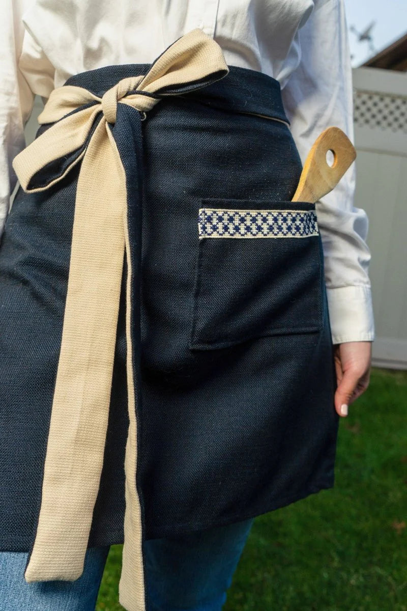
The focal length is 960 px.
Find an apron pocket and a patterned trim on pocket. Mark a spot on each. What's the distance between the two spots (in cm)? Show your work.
Apron pocket: pixel (256, 271), depth ≈ 118.4 cm
Patterned trim on pocket: pixel (256, 223), depth ≈ 119.1 cm
Gap across the image ≈ 5.9 cm
Depth gap = 119.1 - 118.4 = 0.7 cm
Straight-line distance = √(gap across the image² + depth gap²) = √(5.9² + 0.7²) = 5.9 cm
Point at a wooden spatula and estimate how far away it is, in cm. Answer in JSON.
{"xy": [320, 167], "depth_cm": 127.7}
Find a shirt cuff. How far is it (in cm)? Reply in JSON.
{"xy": [351, 313], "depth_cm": 138.6}
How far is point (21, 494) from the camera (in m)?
1.082
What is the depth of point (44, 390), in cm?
110.8
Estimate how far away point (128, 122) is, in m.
1.112
